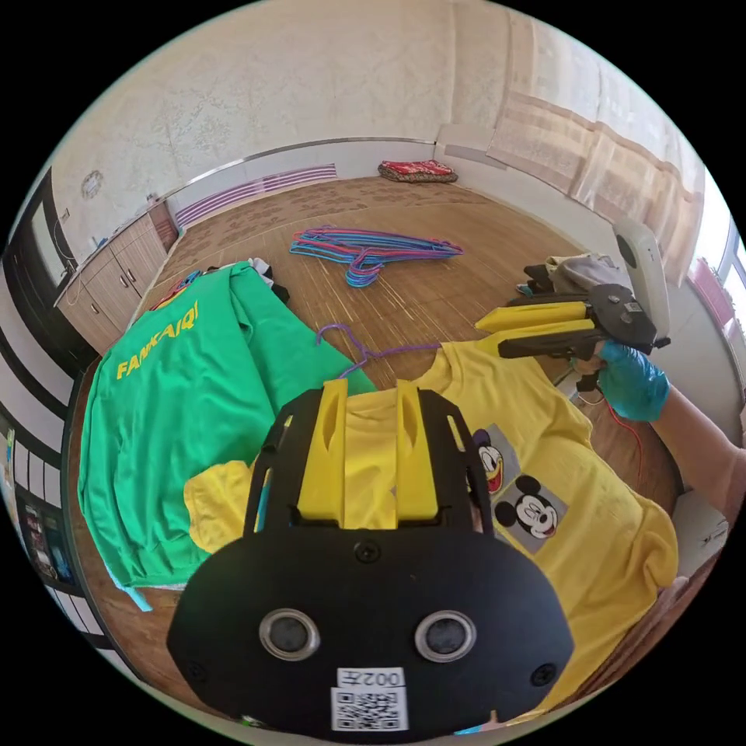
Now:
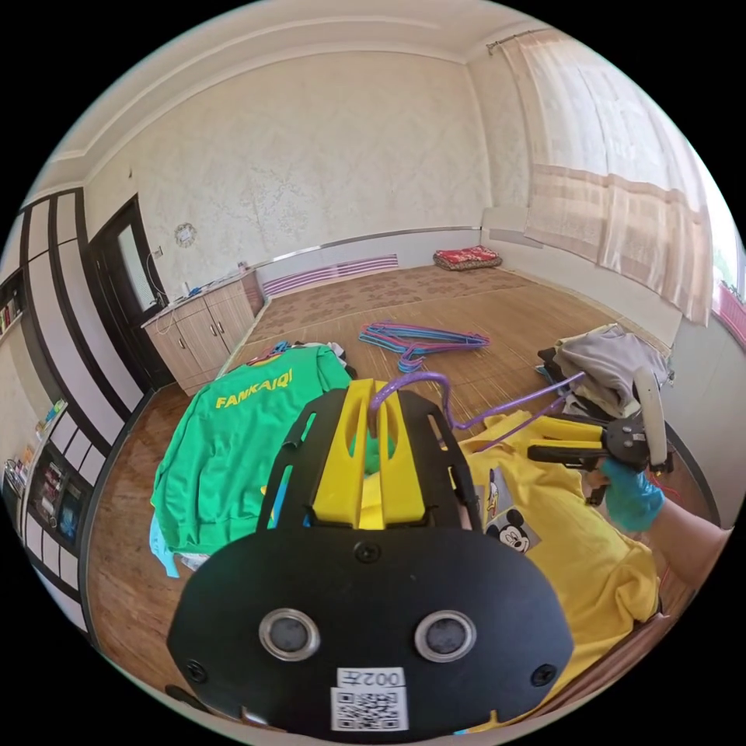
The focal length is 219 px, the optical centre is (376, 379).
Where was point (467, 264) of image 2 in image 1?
[418, 176]
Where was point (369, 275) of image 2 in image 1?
[302, 187]
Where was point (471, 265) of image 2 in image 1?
[423, 178]
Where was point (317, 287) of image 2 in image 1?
[239, 206]
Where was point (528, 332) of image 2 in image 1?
[498, 248]
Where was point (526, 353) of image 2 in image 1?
[501, 269]
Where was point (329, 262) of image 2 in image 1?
[253, 176]
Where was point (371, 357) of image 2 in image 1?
[308, 270]
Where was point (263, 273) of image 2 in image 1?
[176, 201]
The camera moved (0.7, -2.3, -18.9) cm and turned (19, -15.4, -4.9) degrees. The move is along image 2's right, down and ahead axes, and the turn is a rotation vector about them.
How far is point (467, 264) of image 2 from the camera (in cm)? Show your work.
In image 1: (418, 176)
Lens distortion: too large to triangulate
Depth by eye ≈ 182.1 cm
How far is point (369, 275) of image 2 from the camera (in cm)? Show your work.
In image 1: (302, 187)
Lens distortion: too large to triangulate
Depth by eye ≈ 206.7 cm
